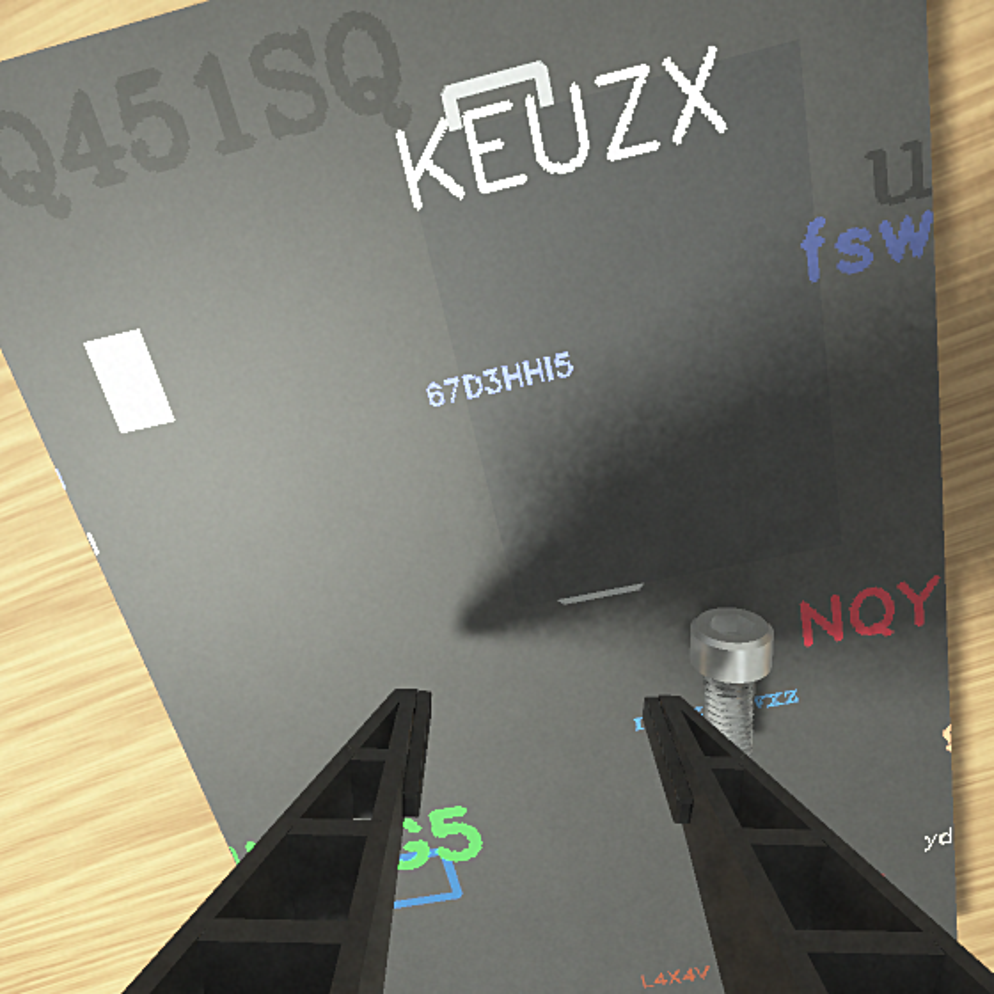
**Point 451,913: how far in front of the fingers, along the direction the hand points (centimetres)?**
1.6 cm.

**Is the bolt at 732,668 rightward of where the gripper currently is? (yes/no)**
Yes.

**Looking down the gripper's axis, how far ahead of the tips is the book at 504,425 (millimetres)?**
16 mm.

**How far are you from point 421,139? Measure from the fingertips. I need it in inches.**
3.2 in.

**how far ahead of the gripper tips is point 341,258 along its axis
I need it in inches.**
0.7 in.

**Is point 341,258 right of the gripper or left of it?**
Left.

